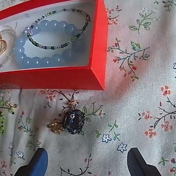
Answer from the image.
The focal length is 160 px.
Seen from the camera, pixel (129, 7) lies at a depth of 18.7 cm.
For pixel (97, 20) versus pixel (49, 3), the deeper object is pixel (49, 3).
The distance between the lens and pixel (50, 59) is 13.9 cm.
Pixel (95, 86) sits 15.0 cm from the camera.
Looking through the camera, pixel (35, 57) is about 14.4 cm away.
